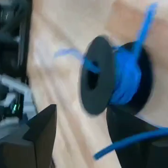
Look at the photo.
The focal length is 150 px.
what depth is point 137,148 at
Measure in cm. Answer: around 7 centimetres
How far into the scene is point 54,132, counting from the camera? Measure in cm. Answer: around 9 centimetres
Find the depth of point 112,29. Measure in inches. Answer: around 7 inches
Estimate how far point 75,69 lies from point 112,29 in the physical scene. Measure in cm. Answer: around 10 centimetres
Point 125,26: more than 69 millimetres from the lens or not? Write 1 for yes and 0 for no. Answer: 1
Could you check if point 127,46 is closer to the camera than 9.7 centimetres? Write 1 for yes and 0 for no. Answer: 0
